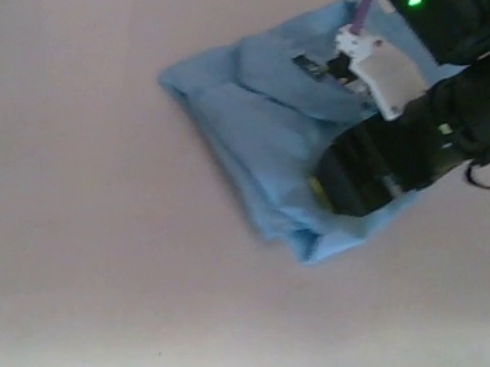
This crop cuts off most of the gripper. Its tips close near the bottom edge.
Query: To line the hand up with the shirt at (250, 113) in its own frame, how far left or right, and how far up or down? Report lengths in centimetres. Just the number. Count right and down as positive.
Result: [1, 8]
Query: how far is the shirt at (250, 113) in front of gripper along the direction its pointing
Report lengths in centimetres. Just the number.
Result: 37
